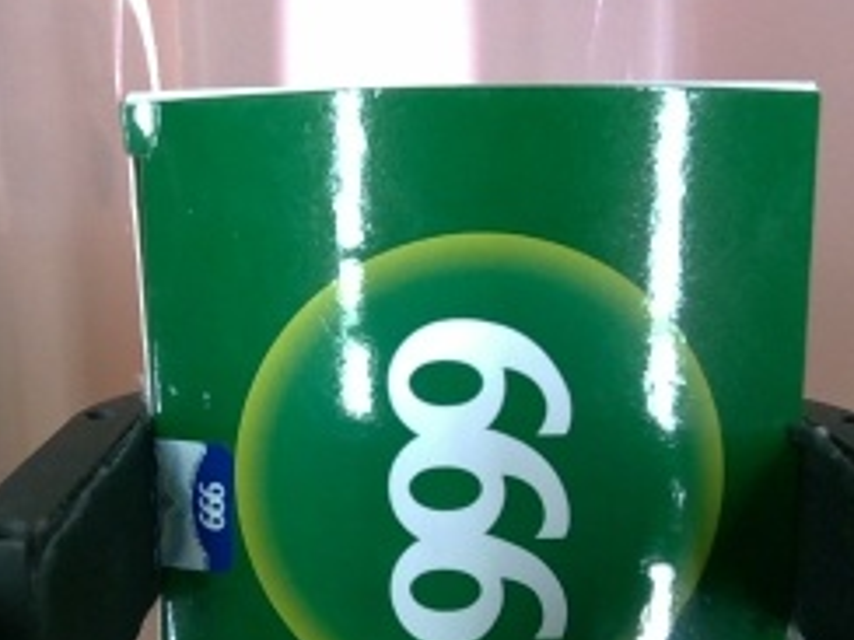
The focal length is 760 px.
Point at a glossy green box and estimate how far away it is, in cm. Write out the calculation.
Position in the image: (477, 274)
Opposite edges: (204, 442), (785, 442)
Span in the image = 785 - 204 = 581 px
Real span ≈ 6.4 cm
Distance from the camera = focal length * real span / span in the image = 760 * 6.4 / 581 = 8.4 cm
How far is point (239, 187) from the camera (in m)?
0.08
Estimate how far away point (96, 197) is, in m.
0.22
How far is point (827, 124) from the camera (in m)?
0.23
